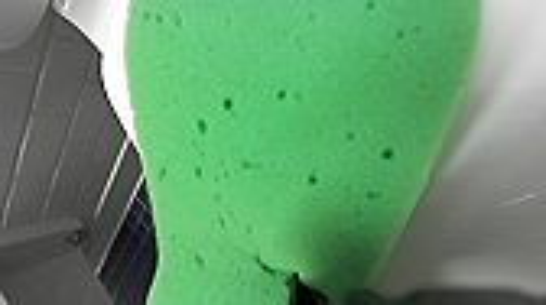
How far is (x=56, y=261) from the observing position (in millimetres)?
780

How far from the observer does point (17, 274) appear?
2.255 feet

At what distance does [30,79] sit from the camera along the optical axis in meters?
0.489

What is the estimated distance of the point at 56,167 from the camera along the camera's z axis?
649mm

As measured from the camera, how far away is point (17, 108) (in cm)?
50.6

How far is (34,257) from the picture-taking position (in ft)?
2.399

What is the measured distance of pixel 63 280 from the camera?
29.66 inches

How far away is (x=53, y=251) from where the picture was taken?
2.538 ft

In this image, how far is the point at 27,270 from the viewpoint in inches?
27.98
